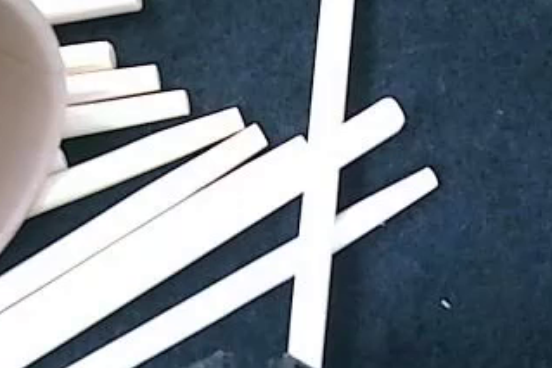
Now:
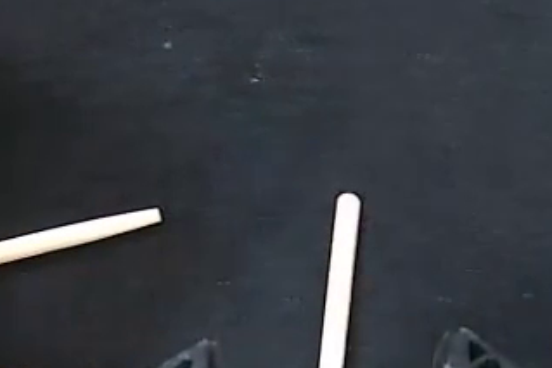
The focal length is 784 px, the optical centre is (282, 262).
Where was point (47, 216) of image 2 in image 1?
out of view
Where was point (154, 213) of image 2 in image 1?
out of view
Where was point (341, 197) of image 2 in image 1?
out of view
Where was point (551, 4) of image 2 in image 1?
out of view
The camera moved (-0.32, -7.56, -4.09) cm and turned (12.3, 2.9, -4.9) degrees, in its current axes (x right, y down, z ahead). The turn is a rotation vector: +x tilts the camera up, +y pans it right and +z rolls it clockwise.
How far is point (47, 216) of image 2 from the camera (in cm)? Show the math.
In image 1: out of view, so can't triangulate
Depth ~ 21.2 cm
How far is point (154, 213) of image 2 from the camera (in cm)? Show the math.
In image 1: out of view, so can't triangulate
Depth ~ 21.0 cm
